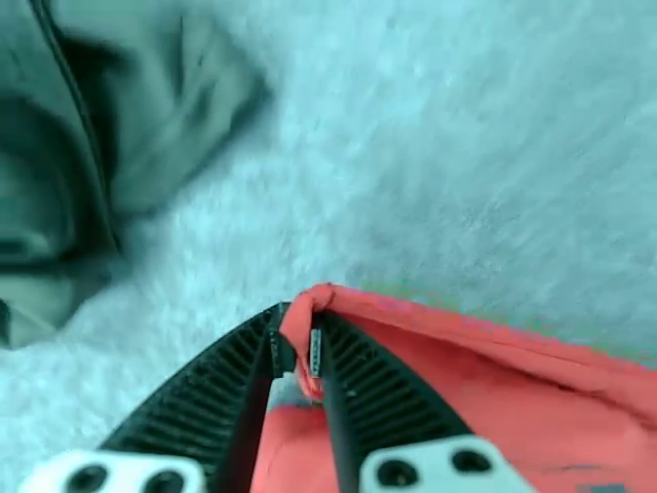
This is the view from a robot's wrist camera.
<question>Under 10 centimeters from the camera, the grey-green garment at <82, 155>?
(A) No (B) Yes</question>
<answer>A</answer>
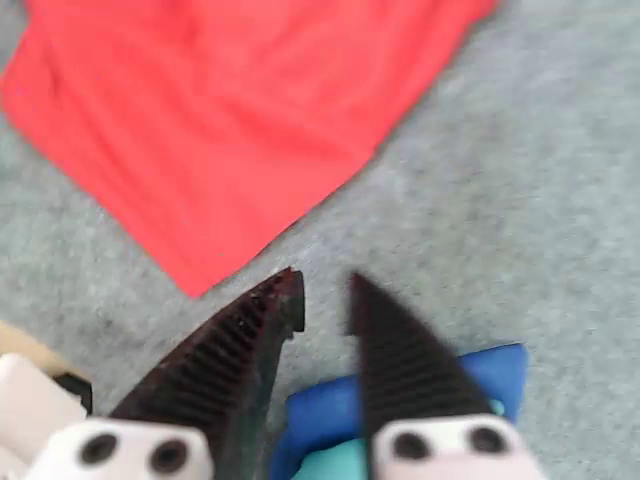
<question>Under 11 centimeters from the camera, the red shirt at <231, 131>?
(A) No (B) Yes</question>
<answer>A</answer>
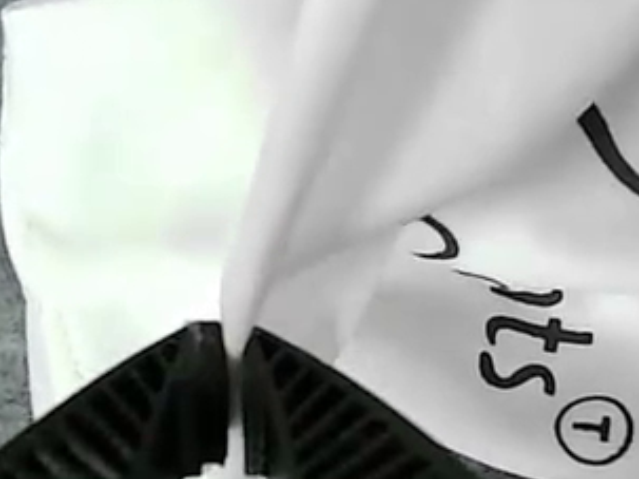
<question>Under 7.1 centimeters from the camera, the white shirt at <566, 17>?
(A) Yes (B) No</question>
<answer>B</answer>
